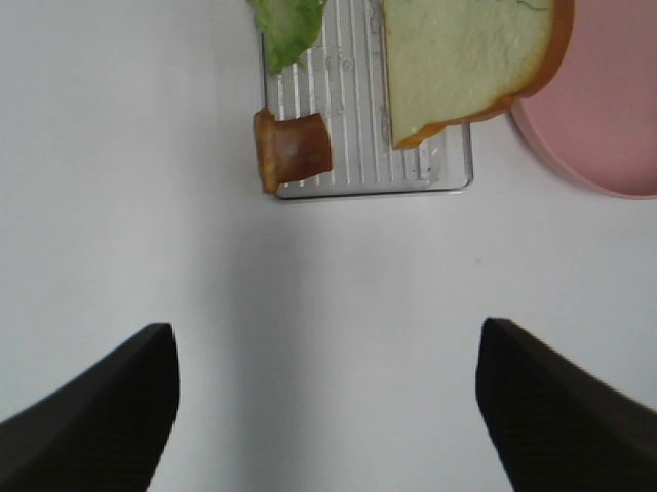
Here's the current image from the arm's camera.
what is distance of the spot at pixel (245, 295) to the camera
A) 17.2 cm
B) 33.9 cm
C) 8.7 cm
B
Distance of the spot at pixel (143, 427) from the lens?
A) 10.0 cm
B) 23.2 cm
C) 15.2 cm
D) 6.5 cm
A
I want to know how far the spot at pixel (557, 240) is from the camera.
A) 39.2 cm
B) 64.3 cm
A
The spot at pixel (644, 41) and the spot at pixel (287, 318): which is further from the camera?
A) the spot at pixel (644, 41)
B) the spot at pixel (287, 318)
A
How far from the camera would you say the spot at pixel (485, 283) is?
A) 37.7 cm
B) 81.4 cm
A
